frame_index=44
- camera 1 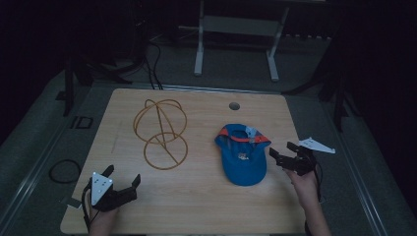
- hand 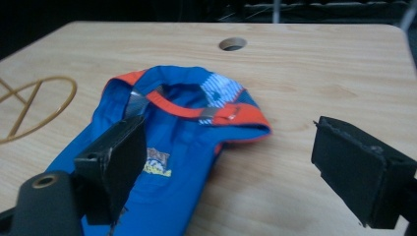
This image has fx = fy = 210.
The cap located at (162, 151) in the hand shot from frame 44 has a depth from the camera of 0.227 meters.
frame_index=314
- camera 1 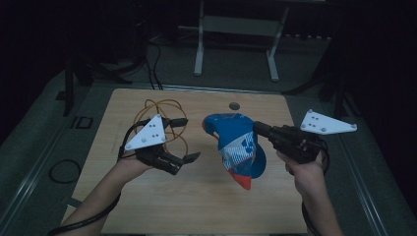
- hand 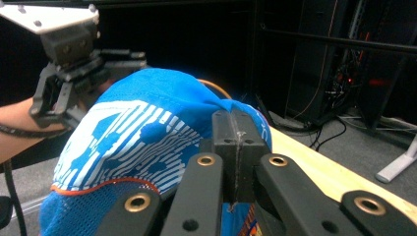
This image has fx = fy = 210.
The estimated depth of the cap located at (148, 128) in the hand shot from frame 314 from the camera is 0.097 meters.
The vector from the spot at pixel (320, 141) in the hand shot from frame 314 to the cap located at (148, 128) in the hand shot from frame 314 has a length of 1.794 meters.
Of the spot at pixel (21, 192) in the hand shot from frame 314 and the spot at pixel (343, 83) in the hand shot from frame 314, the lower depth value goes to the spot at pixel (21, 192) in the hand shot from frame 314.
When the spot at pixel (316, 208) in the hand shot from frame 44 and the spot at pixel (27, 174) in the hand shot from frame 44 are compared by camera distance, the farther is the spot at pixel (27, 174) in the hand shot from frame 44.
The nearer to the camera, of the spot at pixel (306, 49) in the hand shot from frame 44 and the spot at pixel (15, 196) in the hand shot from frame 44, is the spot at pixel (15, 196) in the hand shot from frame 44.
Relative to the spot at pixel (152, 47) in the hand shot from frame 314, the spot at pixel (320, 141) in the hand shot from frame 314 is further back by 0.409 meters.
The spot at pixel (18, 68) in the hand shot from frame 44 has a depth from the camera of 0.473 meters.
